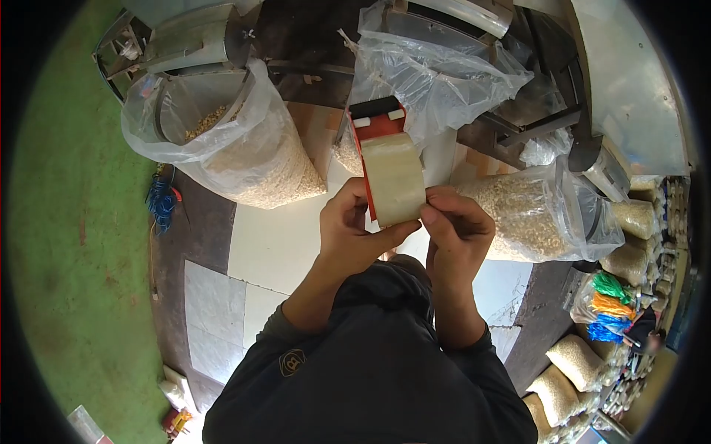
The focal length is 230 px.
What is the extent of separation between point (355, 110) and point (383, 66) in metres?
0.383

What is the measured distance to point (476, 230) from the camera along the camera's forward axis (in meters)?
0.213

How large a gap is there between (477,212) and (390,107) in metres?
0.147

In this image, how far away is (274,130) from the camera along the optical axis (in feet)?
2.185

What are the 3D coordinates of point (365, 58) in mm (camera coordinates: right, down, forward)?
(21, -440, 498)

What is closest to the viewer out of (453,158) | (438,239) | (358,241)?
(438,239)

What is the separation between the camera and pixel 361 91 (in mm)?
660

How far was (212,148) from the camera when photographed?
383mm

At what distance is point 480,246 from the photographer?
0.214 m

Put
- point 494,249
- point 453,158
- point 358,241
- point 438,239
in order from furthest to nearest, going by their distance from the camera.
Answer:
point 453,158 > point 494,249 > point 358,241 > point 438,239

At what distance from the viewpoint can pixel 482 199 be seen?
0.881 meters

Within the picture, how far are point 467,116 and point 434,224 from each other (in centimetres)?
54.1

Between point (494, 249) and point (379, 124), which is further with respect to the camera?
point (494, 249)

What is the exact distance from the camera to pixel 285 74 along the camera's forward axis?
4.780ft

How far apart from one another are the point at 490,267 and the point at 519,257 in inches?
40.24

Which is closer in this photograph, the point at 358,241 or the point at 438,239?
the point at 438,239

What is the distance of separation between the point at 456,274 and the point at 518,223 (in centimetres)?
73.0

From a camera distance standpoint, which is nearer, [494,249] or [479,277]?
[494,249]

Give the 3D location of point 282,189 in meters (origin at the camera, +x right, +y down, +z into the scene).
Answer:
(-0.356, -0.158, 1.038)

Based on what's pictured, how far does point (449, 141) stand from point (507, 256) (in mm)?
997

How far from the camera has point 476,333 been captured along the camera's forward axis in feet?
1.004

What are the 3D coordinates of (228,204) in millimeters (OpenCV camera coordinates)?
(-936, -132, 1471)

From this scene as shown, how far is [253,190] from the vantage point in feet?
2.561
